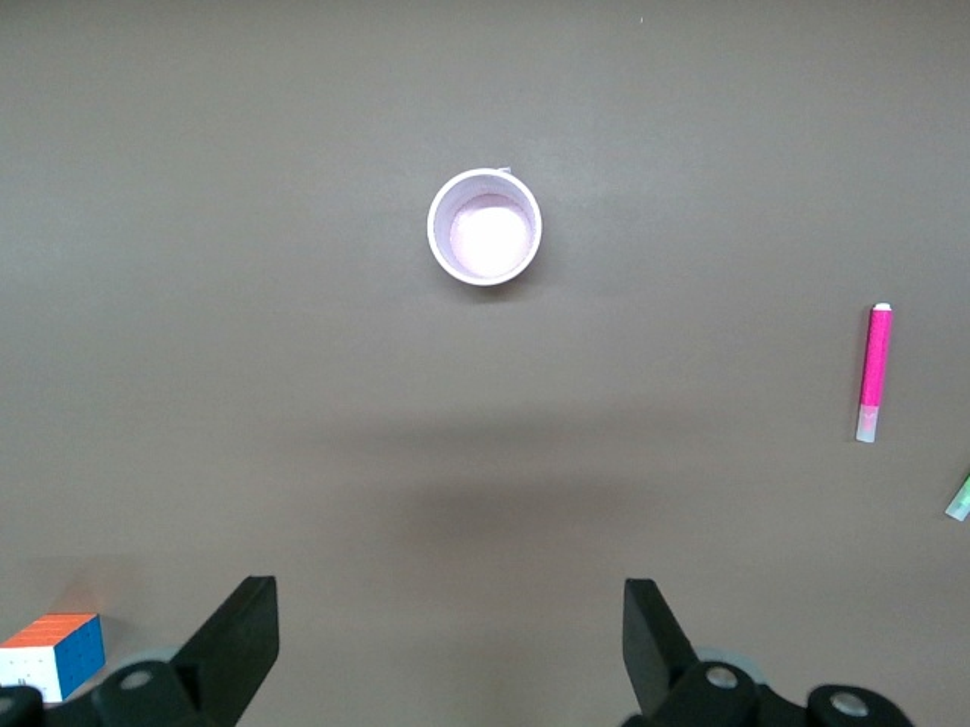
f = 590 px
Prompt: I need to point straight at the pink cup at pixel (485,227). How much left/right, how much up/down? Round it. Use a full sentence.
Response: The end effector points straight at the pink cup at pixel (485,227) after shifting 1 centimeter to the right and 16 centimeters up.

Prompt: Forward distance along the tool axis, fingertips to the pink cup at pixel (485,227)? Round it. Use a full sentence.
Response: For the fingertips to be even with the pink cup at pixel (485,227), the arm must advance 39 centimeters.

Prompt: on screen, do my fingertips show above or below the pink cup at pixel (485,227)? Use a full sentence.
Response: The fingertips appear below the pink cup at pixel (485,227) in the shot.

